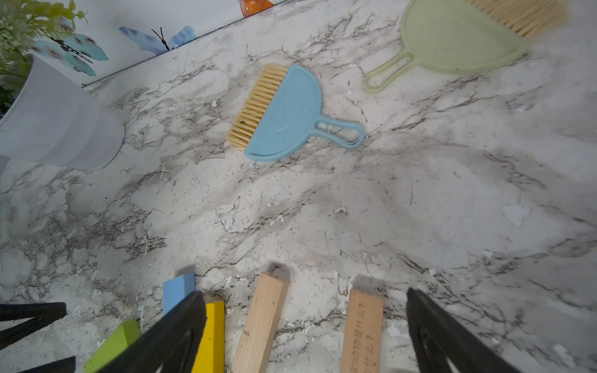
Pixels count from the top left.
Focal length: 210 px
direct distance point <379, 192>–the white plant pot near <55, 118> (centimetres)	38.6
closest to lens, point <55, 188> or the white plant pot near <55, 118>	white plant pot near <55, 118>
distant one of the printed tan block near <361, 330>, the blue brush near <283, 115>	blue brush
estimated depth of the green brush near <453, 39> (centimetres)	20.1
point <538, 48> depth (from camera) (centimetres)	17.9
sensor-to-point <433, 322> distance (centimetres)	7.8
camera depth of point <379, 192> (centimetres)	18.9
